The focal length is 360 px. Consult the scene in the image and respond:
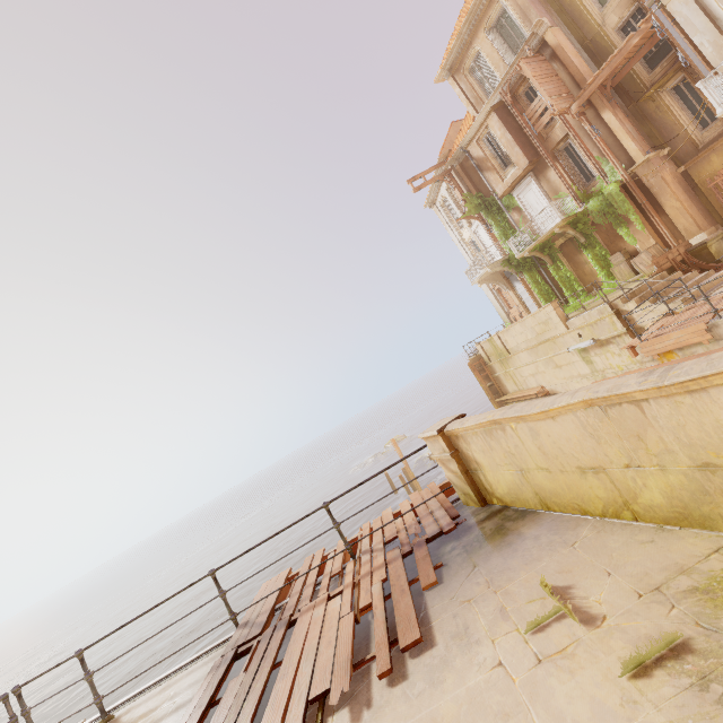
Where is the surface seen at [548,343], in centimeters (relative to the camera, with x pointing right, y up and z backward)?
(965, 90, -1866)

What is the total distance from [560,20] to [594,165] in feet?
24.2

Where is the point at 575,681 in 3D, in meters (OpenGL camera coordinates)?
(1.24, -1.86, -2.10)

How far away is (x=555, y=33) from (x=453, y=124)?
9.76 meters

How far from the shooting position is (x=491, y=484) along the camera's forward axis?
4.64 meters

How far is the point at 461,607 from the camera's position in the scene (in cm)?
325

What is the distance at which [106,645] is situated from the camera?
153 feet

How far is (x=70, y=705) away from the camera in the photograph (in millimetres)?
32375

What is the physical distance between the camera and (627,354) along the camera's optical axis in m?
14.9

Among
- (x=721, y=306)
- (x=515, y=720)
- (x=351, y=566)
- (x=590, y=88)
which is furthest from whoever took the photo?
(x=590, y=88)

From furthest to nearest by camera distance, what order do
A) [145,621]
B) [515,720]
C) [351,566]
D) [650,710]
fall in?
1. [145,621]
2. [351,566]
3. [515,720]
4. [650,710]

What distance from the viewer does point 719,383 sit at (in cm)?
212

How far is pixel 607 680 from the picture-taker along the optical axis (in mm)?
2008

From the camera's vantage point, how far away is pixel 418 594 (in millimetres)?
3807

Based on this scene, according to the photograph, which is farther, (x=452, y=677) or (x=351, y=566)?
(x=351, y=566)

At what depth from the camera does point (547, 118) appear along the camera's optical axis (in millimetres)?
19078

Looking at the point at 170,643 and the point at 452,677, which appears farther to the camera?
the point at 170,643

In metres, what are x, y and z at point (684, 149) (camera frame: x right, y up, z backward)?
(14.76, 9.70, -16.55)

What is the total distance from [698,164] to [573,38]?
8.64 m

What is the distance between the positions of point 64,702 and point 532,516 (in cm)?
5232

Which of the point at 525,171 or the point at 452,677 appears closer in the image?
the point at 452,677

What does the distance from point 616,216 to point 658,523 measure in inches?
797

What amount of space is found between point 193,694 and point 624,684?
4.91 metres
